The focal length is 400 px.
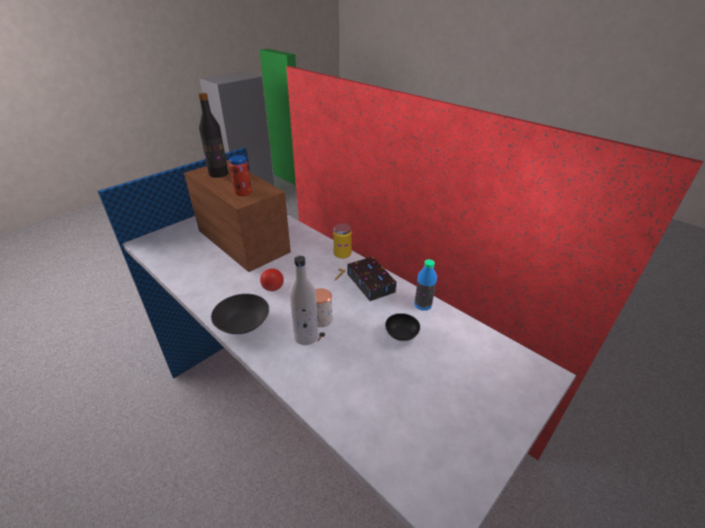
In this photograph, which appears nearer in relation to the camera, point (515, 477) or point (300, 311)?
point (300, 311)

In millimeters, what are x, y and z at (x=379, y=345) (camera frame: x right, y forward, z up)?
(83, 1239, -251)

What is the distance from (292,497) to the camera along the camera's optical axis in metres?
1.709

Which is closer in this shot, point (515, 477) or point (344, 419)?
point (344, 419)

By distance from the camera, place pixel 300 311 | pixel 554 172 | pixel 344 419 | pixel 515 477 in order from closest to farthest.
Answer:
pixel 344 419 → pixel 300 311 → pixel 554 172 → pixel 515 477

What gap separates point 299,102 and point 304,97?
0.174 feet

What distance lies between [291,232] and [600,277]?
1175 millimetres

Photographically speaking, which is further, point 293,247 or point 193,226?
point 193,226

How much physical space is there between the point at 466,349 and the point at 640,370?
1685 mm

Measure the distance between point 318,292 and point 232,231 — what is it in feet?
1.475

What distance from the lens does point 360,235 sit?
2.053 metres

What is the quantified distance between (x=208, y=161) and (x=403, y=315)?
0.935 metres

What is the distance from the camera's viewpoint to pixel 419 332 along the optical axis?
1.239m

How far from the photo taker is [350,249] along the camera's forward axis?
159.3cm

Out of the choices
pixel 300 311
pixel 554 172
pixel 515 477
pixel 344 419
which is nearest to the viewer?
pixel 344 419

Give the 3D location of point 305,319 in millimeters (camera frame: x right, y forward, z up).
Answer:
(-137, 1172, -163)

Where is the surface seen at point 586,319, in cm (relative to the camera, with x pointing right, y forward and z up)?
(80.5, 138.5, -19.0)

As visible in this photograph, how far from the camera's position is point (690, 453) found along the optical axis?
188.2cm

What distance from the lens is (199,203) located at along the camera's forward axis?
5.297 feet

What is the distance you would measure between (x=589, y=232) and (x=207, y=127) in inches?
52.73

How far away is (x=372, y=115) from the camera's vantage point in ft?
5.469

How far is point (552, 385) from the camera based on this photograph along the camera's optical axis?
112.5cm

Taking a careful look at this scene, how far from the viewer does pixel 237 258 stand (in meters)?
1.552
